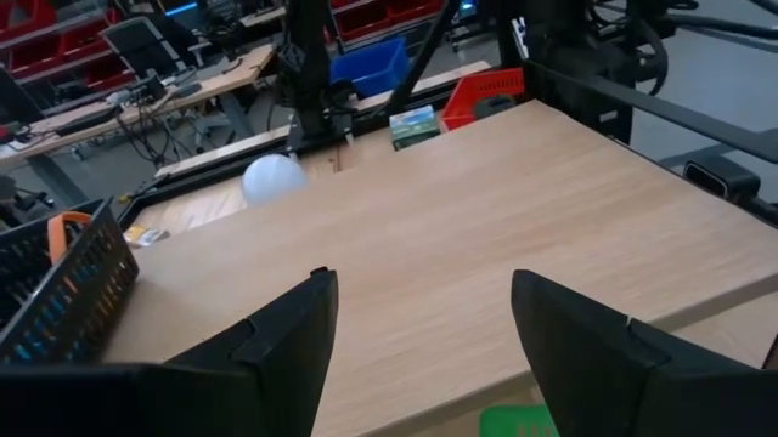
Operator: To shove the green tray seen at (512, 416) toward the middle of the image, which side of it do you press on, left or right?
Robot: Right
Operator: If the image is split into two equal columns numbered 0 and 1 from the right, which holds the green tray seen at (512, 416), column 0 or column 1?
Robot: Column 0
